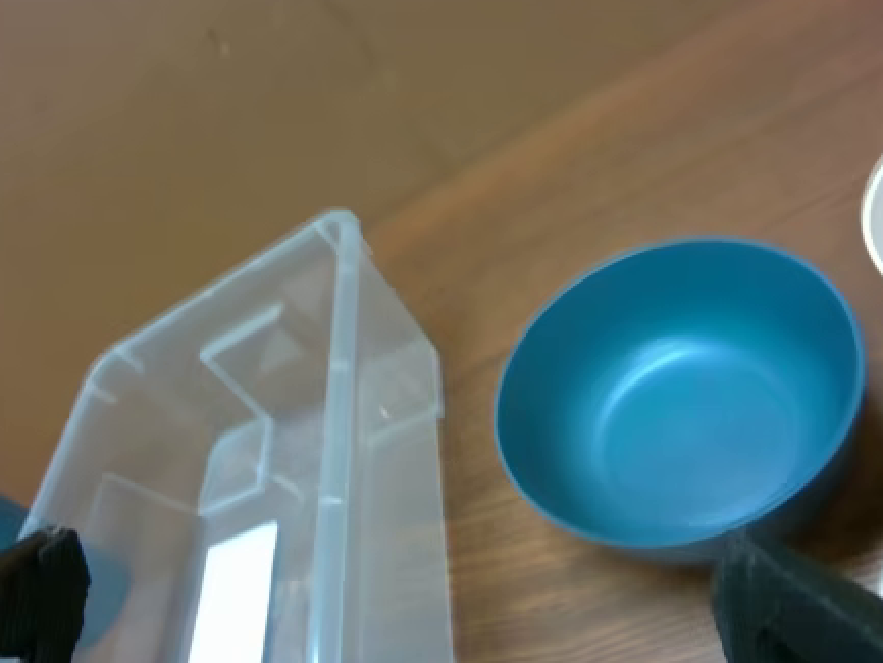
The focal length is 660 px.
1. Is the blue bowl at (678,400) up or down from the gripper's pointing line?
down
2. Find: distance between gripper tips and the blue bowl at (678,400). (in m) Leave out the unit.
0.30
